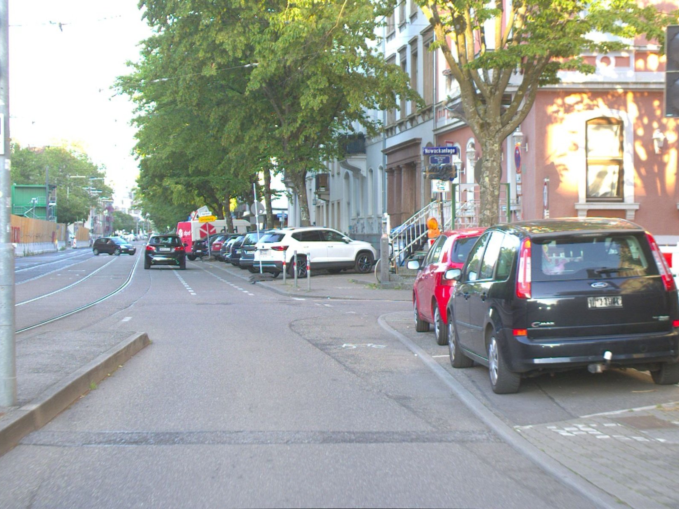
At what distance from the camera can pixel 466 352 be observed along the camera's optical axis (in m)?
15.8

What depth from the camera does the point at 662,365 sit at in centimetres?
1309

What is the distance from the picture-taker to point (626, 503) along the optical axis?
26.5 ft

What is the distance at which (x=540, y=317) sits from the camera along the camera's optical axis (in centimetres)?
1280

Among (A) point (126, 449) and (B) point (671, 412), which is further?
(B) point (671, 412)

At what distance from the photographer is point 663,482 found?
8815 mm

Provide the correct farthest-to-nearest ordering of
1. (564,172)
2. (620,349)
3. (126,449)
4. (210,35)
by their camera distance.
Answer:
(210,35), (564,172), (620,349), (126,449)

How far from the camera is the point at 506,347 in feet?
43.9

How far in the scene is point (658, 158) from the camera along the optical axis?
3495 cm

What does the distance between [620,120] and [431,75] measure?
20.5 m

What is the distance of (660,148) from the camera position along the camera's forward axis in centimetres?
3490

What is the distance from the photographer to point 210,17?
45.8 m

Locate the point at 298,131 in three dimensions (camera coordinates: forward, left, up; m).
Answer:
(46.31, 1.31, 3.89)

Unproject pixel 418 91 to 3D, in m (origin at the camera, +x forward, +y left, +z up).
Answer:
(47.04, -2.54, 5.25)

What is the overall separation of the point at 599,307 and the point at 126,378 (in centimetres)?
497

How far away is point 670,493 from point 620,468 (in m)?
0.96

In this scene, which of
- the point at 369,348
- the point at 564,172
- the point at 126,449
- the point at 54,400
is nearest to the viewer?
the point at 126,449

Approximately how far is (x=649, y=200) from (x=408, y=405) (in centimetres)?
2304

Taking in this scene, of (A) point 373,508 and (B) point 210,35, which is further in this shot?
(B) point 210,35

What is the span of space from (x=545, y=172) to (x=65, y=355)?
2098 cm

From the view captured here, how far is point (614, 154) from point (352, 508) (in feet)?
91.9

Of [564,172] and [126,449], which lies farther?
[564,172]

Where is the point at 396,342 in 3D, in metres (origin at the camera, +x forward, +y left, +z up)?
(20.17, -0.79, -1.21)
